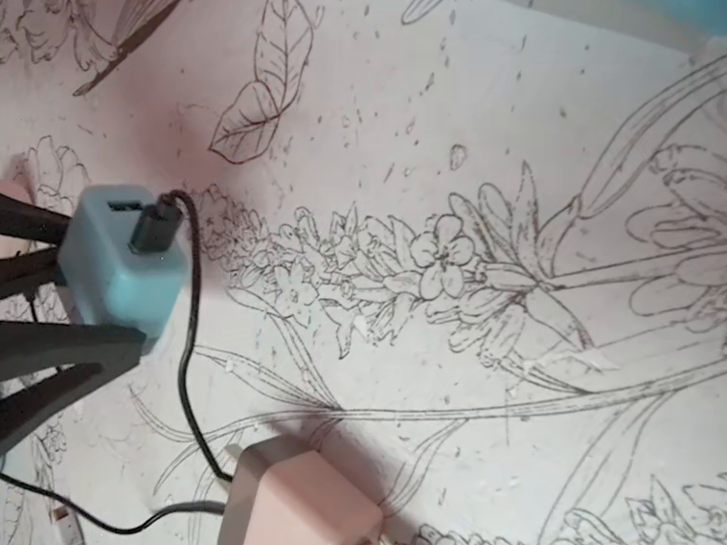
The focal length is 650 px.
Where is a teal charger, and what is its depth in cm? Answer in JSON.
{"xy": [124, 283], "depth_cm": 20.1}
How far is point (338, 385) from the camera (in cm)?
21.4
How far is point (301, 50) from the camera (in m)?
0.22
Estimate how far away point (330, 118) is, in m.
0.21
